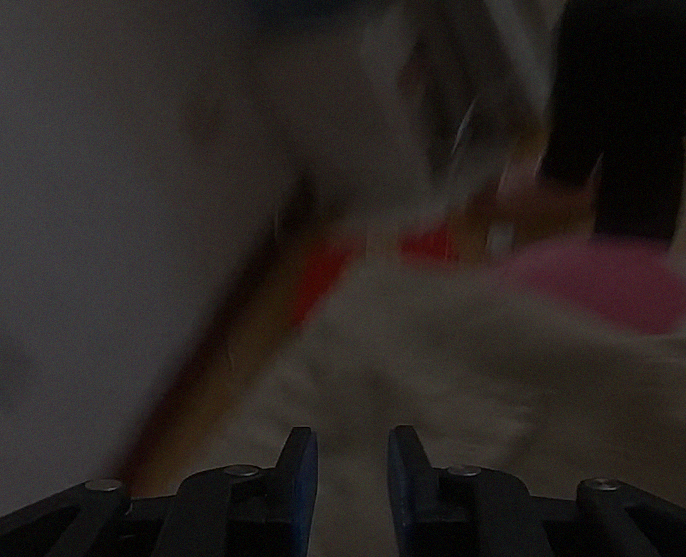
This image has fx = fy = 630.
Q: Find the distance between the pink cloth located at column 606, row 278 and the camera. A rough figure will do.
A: 0.27 m.
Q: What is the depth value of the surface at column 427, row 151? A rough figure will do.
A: 1.09 m.
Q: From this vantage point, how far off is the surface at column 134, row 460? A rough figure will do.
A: 0.94 m.
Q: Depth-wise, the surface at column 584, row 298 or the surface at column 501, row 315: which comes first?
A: The surface at column 501, row 315.
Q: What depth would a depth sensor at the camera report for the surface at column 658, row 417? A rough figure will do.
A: 0.15 m.
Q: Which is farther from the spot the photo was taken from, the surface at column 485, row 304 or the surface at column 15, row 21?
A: The surface at column 15, row 21.
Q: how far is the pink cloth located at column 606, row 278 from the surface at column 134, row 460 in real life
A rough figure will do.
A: 0.86 m.
